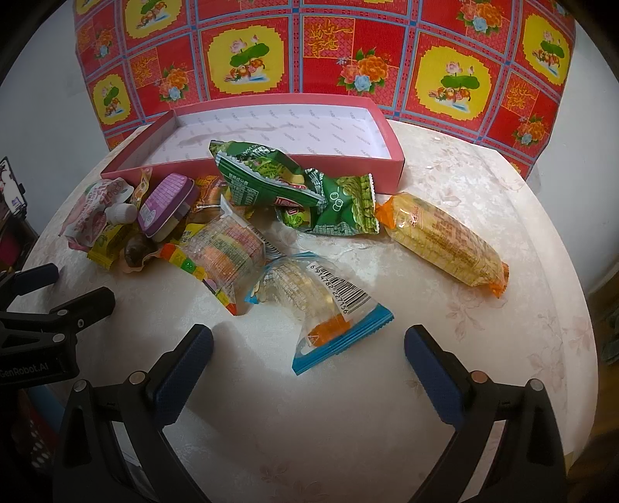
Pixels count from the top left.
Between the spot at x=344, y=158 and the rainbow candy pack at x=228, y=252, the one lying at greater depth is the spot at x=344, y=158.
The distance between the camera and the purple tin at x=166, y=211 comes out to 120 millimetres.
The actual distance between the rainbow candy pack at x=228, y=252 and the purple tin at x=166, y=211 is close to 54 millimetres.
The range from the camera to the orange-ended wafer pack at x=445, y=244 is 115 millimetres.
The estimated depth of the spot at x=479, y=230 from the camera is 157 millimetres.
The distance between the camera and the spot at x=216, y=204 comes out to 138 millimetres.
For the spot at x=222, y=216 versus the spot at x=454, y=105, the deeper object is the spot at x=454, y=105.
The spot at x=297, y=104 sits 264 millimetres from the camera.
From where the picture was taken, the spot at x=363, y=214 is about 129 millimetres away.
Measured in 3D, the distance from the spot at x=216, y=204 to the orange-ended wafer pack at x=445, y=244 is 137 millimetres.
